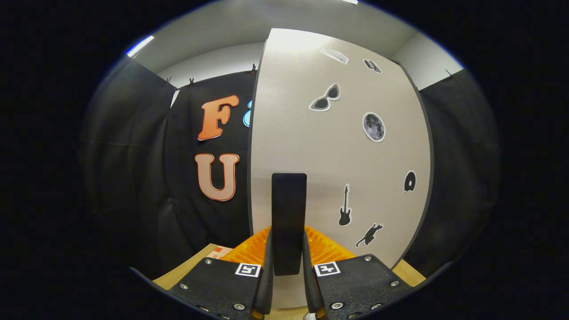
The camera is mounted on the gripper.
Taking depth into account, the surface at column 283, row 220 and the surface at column 170, row 110 are 1.213 m apart.
Of the surface at column 283, row 220 and the surface at column 239, row 132, the more distant from the viewpoint is the surface at column 239, row 132.
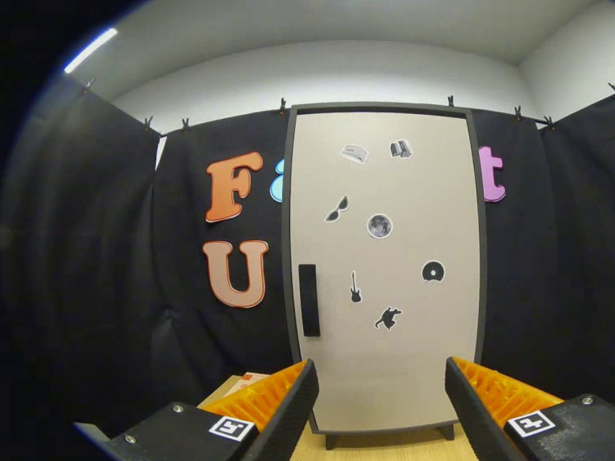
Taking depth into account, the surface at column 564, row 164 and the surface at column 384, row 77 are 1.179 m apart.
Of the surface at column 545, row 344 and the surface at column 349, row 366, the more distant from the viewpoint is the surface at column 545, row 344.
